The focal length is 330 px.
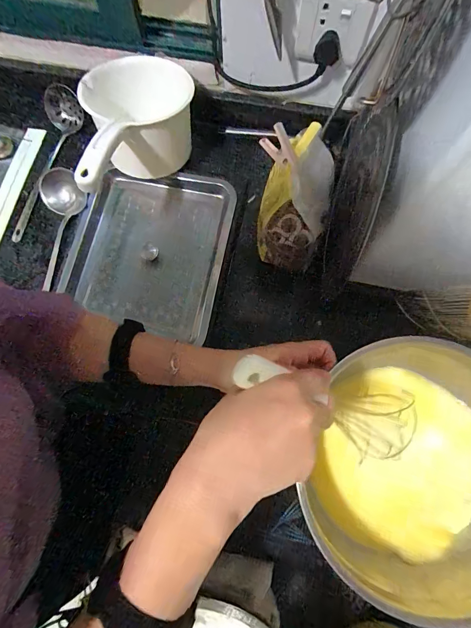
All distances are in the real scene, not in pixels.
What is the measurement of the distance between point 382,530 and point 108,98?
0.702m

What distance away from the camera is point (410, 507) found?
37.7 cm

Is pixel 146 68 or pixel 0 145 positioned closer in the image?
pixel 146 68

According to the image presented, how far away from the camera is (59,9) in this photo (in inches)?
20.47

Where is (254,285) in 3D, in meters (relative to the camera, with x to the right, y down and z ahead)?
(0.031, -0.045, 0.538)

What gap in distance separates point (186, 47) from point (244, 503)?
0.646 meters

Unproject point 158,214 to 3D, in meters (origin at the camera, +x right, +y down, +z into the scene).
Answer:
(-0.132, -0.170, 0.569)

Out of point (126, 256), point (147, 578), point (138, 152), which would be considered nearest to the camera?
point (147, 578)

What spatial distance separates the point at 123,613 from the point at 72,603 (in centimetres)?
3.5

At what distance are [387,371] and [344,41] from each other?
17.21 inches

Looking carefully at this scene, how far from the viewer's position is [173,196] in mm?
567

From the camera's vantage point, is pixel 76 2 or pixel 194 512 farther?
pixel 76 2

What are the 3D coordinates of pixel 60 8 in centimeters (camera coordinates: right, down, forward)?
(-27.2, -47.6, 51.9)

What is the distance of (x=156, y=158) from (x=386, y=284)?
38.2cm

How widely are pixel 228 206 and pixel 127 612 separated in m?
0.503

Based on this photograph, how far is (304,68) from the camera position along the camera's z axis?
48.1 centimetres

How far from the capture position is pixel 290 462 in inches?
8.75

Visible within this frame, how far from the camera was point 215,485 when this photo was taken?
21.0 centimetres

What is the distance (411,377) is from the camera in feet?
1.351

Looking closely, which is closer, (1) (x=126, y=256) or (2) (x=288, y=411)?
(2) (x=288, y=411)

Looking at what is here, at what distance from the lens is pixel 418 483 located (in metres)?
0.385

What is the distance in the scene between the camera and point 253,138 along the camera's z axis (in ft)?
1.899

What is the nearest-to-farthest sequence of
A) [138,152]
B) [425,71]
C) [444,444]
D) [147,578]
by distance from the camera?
[147,578], [425,71], [444,444], [138,152]
